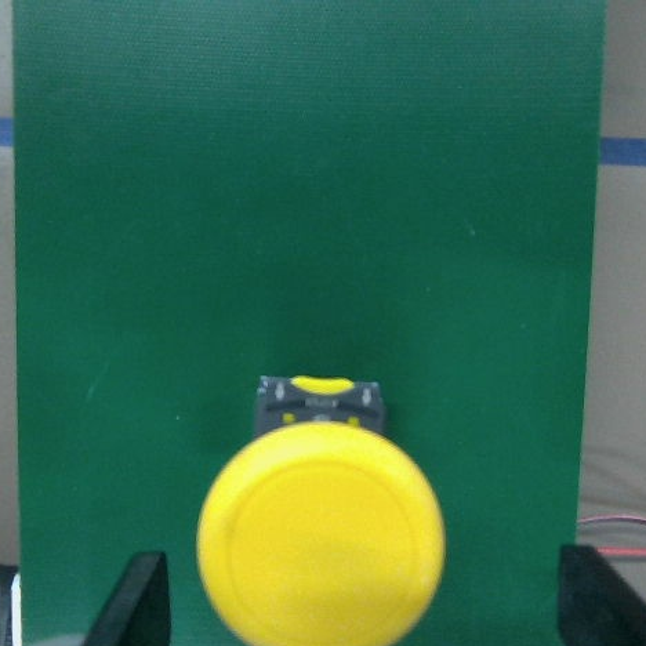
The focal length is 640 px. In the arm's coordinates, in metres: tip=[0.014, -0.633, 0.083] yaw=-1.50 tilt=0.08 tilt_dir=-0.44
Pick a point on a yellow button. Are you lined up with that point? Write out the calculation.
Yellow button: pixel (319, 540)
Going straight down, the gripper lands at: (359, 562)
Gap right in the image ≈ -0.011 m
Gap up in the image ≈ 0.017 m
Image right, in the arm's axes = (cos(yaw), sin(yaw)) = (cos(-1.50), sin(-1.50)) = (0.071, -0.997)
Image up, in the arm's axes = (-sin(yaw), cos(yaw)) = (0.997, 0.071)
Move = gap right × image right + gap up × image up = -0.011 × (0.071, -0.997) + 0.017 × (0.997, 0.071) = (0.016, 0.012) m
New position = tip + move = (0.014, -0.633) + (0.016, 0.012) = (0.030, -0.621) m
Distance to move = √(0.016² + 0.012²) = 0.02000 m
Lined up (within 0.02 m)? 0.02000 ≥ 0.02, so no
